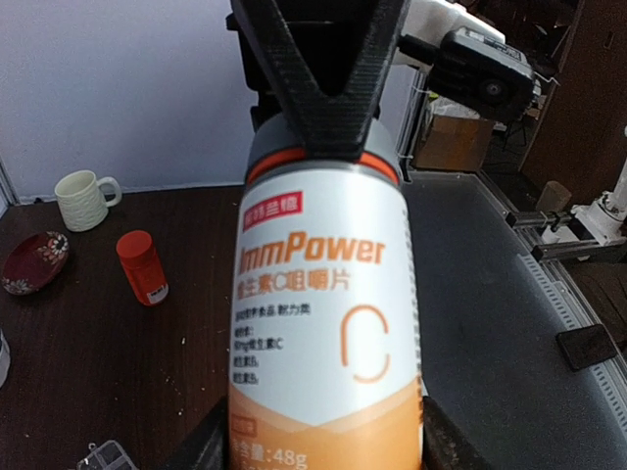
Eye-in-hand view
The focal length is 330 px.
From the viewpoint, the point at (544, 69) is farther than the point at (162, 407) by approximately 10 centimeters.
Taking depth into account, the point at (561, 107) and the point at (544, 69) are 244 centimeters apart.
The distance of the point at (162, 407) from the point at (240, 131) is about 54 centimeters.
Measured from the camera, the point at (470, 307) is 51 centimeters away.
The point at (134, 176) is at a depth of 66 centimeters.
